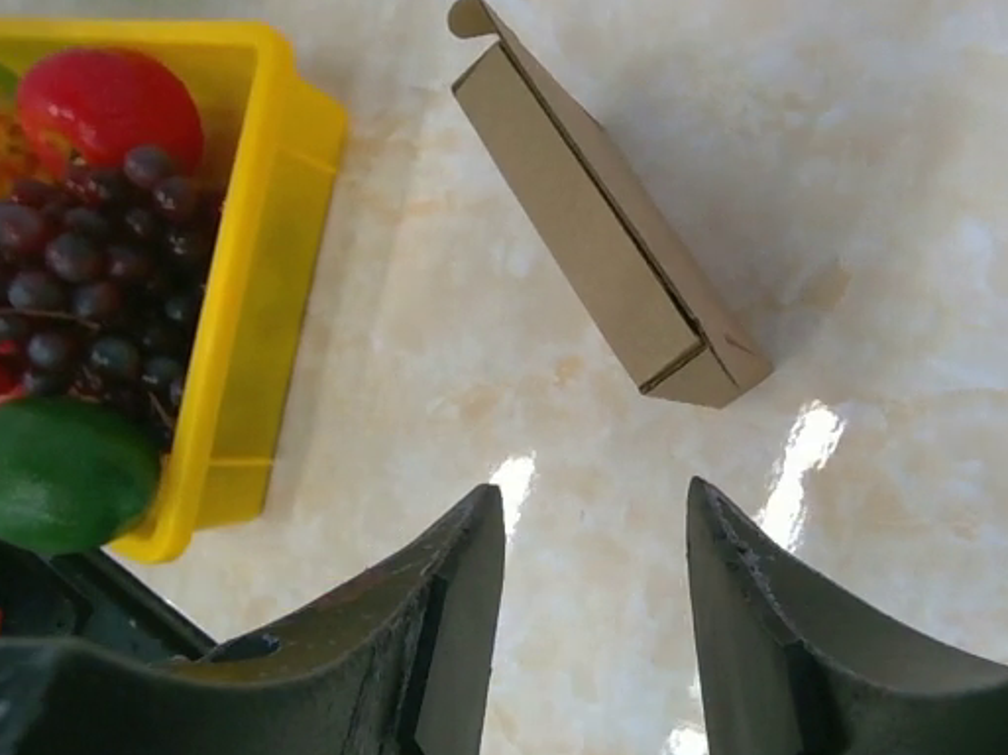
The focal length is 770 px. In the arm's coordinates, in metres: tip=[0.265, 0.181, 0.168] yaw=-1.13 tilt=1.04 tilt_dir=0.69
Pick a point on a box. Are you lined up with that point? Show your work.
Box: at (661, 317)
Going straight down, the gripper lands at: (763, 492)
Error right in the picture ≈ -0.011 m
Error up in the picture ≈ 0.051 m
Picture right, in the arm's axes = (cos(yaw), sin(yaw)) = (cos(-1.13), sin(-1.13)) = (0.427, -0.904)
Picture up, in the arm's axes = (-sin(yaw), cos(yaw)) = (0.904, 0.427)
Move = error right · picture right + error up · picture up = -0.011 · (0.427, -0.904) + 0.051 · (0.904, 0.427) = (0.041, 0.032) m
New position = tip + move = (0.265, 0.181) + (0.041, 0.032) = (0.306, 0.213) m
Length of the move = √(0.041² + 0.032²) = 0.052 m
Lined up (within 0.02 m)? 0.052 ≥ 0.02, so no
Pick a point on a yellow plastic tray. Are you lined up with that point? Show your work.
Yellow plastic tray: at (272, 130)
Going straight down, the gripper lands at: (763, 492)
Error right in the picture ≈ -0.201 m
Error up in the picture ≈ 0.156 m
Picture right, in the arm's axes = (cos(yaw), sin(yaw)) = (cos(-1.13), sin(-1.13)) = (0.427, -0.904)
Picture up, in the arm's axes = (-sin(yaw), cos(yaw)) = (0.904, 0.427)
Move = error right · picture right + error up · picture up = -0.201 · (0.427, -0.904) + 0.156 · (0.904, 0.427) = (0.055, 0.248) m
New position = tip + move = (0.265, 0.181) + (0.055, 0.248) = (0.320, 0.429) m
Length of the move = √(0.055² + 0.248²) = 0.254 m
Lined up (within 0.02 m)? 0.254 ≥ 0.02, so no
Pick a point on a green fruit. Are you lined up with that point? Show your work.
Green fruit: at (71, 466)
Going straight down, the gripper lands at: (763, 492)
Error right in the picture ≈ -0.259 m
Error up in the picture ≈ 0.008 m
Picture right, in the arm's axes = (cos(yaw), sin(yaw)) = (cos(-1.13), sin(-1.13)) = (0.427, -0.904)
Picture up, in the arm's axes = (-sin(yaw), cos(yaw)) = (0.904, 0.427)
Move = error right · picture right + error up · picture up = -0.259 · (0.427, -0.904) + 0.008 · (0.904, 0.427) = (-0.103, 0.238) m
New position = tip + move = (0.265, 0.181) + (-0.103, 0.238) = (0.162, 0.419) m
Length of the move = √((-0.103)² + 0.238²) = 0.259 m
Lined up (within 0.02 m)? 0.259 ≥ 0.02, so no
